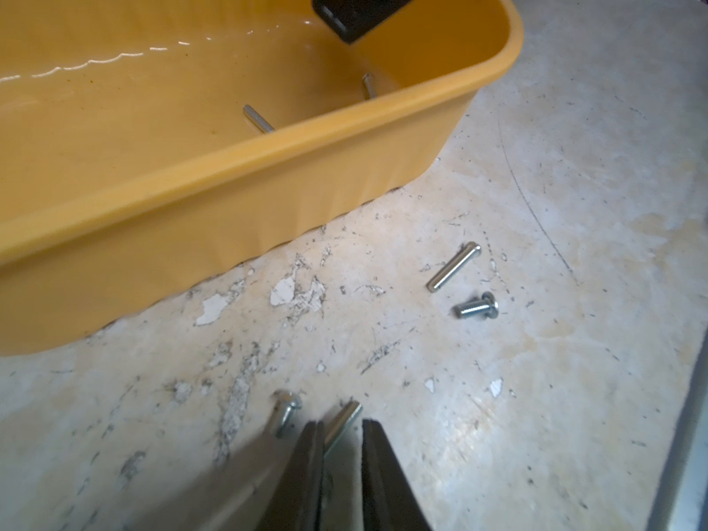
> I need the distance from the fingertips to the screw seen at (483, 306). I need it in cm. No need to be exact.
Roughly 8 cm.
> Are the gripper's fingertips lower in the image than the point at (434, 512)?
No.
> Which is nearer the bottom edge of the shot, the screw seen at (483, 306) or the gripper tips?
The gripper tips.
